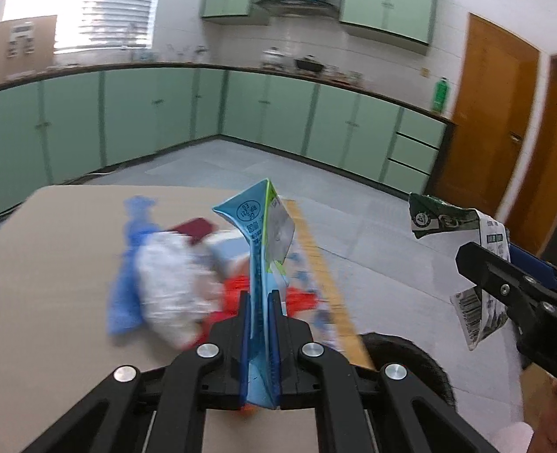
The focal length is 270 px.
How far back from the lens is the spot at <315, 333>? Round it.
I'd say 27 centimetres.
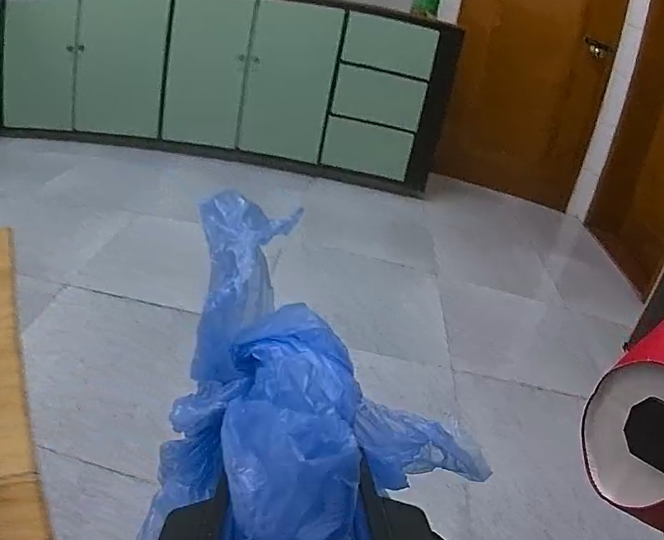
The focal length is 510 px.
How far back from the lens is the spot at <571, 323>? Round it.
I'd say 150 centimetres.
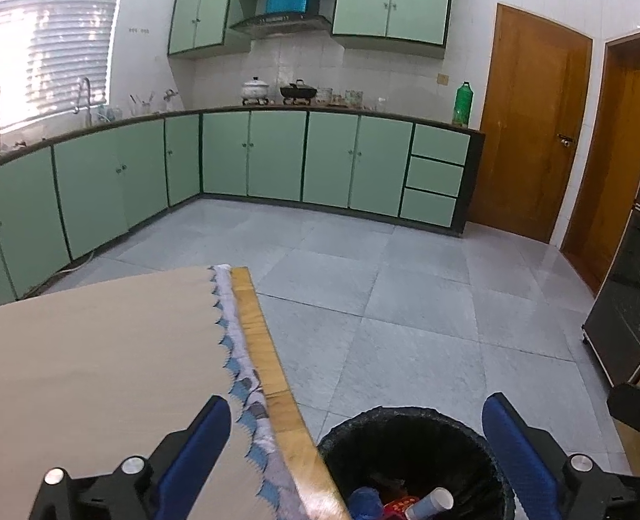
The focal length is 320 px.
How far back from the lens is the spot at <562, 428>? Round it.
I'd say 72 centimetres.
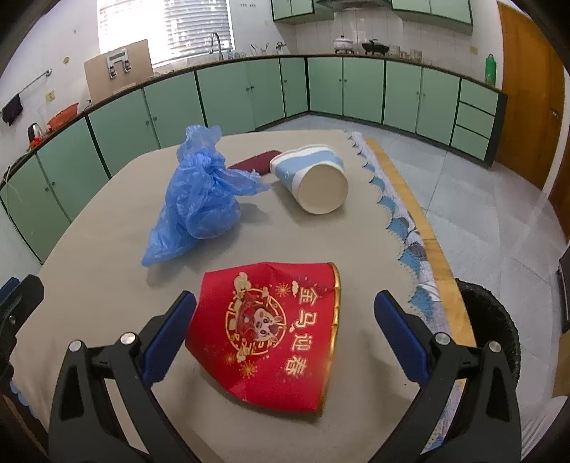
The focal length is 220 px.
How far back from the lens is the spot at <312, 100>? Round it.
I'd say 221 centimetres.
